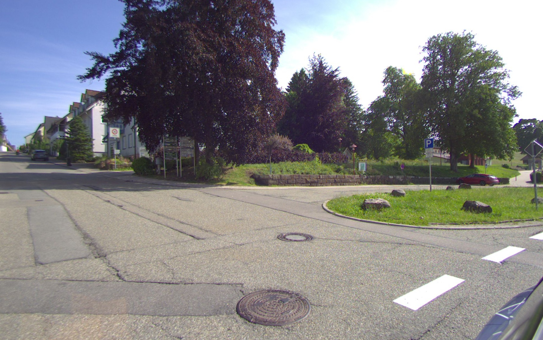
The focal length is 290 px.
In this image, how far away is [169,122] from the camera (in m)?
19.9

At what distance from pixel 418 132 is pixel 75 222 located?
43457mm

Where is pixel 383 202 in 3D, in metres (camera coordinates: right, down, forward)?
(3.79, 1.06, 9.91)

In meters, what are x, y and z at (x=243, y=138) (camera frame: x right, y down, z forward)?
(-1.79, -1.93, 18.54)

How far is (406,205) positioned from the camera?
10147 millimetres

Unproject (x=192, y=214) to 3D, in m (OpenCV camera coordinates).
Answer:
(-2.33, 1.25, 8.61)

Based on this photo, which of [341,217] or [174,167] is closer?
[341,217]

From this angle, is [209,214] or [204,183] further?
[204,183]

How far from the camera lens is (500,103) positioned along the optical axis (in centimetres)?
4118

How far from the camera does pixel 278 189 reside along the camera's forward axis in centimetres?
1758

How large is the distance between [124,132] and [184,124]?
21.0 meters

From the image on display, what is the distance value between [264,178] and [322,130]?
45790 millimetres

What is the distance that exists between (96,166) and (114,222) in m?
26.6

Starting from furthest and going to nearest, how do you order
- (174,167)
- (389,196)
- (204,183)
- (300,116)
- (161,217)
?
(300,116), (174,167), (204,183), (389,196), (161,217)

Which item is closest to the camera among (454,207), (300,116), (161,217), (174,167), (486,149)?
(161,217)

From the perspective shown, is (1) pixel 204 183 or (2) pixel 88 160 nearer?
(1) pixel 204 183

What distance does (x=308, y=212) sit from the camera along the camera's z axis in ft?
31.4

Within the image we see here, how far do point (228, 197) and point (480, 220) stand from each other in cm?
899

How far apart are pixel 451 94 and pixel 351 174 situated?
68.5ft

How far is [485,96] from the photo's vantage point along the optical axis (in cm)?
3785

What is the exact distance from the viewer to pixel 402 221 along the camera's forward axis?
845 centimetres

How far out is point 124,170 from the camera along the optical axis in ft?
85.4

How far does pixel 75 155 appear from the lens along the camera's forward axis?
40.3 metres
